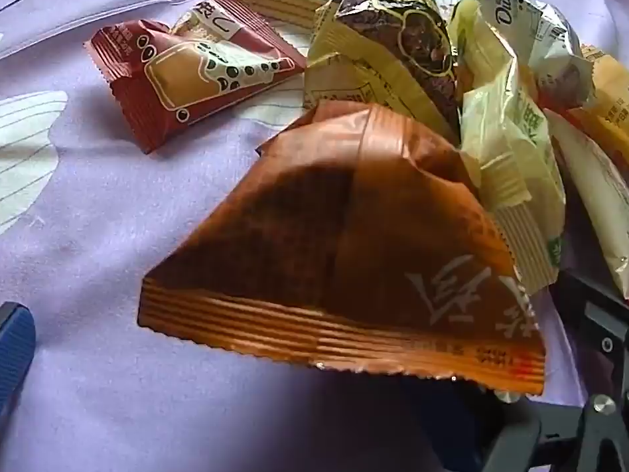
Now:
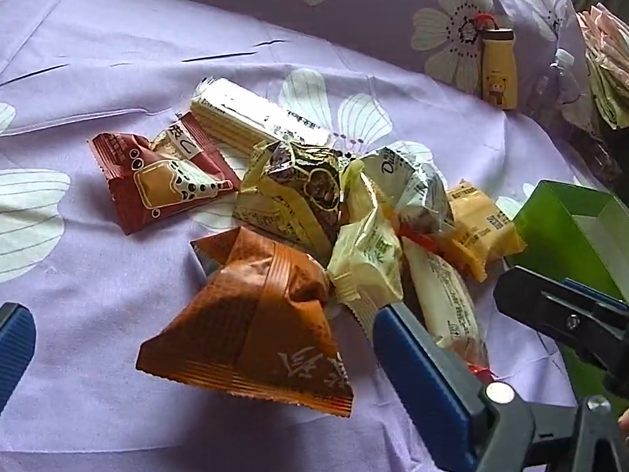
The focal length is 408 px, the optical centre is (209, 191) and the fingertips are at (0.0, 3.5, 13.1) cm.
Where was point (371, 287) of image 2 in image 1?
[534, 182]
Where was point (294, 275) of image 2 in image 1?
[413, 133]
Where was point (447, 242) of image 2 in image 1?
[593, 120]
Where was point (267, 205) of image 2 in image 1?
[349, 77]
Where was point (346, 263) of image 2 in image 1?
[498, 138]
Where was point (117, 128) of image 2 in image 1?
[126, 21]
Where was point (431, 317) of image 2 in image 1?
[606, 229]
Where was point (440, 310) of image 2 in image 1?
[615, 215]
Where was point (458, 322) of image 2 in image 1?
out of view
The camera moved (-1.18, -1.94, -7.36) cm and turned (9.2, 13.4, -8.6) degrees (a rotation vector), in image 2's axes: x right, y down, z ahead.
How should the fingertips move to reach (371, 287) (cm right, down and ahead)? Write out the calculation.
Same point in image 1: (534, 182)
Lens distortion: too large to triangulate
Depth by eye ≈ 17.8 cm
Right of the camera ≈ 7.7 cm
Down from the camera ≈ 4.5 cm
Offset = (right, down, depth) - fingertips = (7.7, 4.5, 17.8) - (0.0, 3.5, 13.1) = (7.7, 1.0, 4.7) cm
Would closing now pinch that exact spot? no
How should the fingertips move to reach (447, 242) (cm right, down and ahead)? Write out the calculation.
Same point in image 1: (593, 120)
Lens distortion: too large to triangulate
Depth by eye ≈ 24.2 cm
Right of the camera ≈ 16.2 cm
Down from the camera ≈ 3.4 cm
Offset = (right, down, depth) - fingertips = (16.2, 3.4, 24.2) - (0.0, 3.5, 13.1) = (16.2, -0.1, 11.1) cm
Would closing now pinch that exact spot? no
